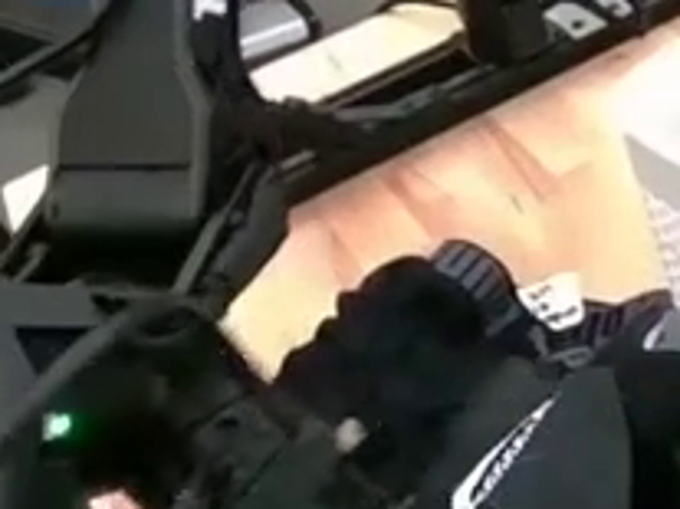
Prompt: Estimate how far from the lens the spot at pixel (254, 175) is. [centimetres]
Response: About 37.7 cm.

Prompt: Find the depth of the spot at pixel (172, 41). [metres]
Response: It's roughly 0.365 m from the lens.

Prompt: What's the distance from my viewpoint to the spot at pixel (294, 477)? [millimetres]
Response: That's 330 mm.

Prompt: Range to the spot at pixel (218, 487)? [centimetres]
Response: 32.5 cm, roughly.

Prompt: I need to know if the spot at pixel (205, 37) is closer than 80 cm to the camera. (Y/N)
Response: Y

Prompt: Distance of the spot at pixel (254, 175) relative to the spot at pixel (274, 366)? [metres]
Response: Best guess: 0.245 m.

